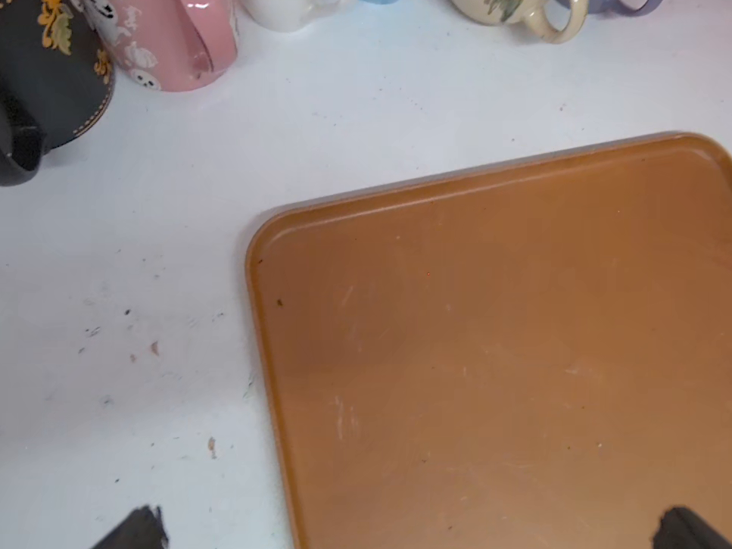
**Question:** What's the distance from my viewpoint to point x=692, y=167? Report lengths in cm. Roughly is fine. Format: JSON
**Answer:** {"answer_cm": 38}

**Question:** What's the distance from my viewpoint to point x=83, y=528? Report lengths in cm. Roughly is fine. Format: JSON
**Answer:** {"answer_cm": 28}

**Question:** What's the distance from my viewpoint to point x=103, y=252? Report lengths in cm. Roughly is fine. Format: JSON
**Answer:** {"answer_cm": 32}

**Question:** What's the distance from my viewpoint to point x=405, y=300? Report lengths in cm. Roughly is fine. Format: JSON
**Answer:** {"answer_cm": 33}

**Question:** What's the distance from my viewpoint to point x=248, y=528? Report lengths in cm. Roughly is fine. Format: JSON
**Answer:** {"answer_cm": 29}

**Question:** What's the distance from my viewpoint to point x=21, y=514? Report lengths in cm. Roughly is fine. Format: JSON
**Answer:** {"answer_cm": 28}

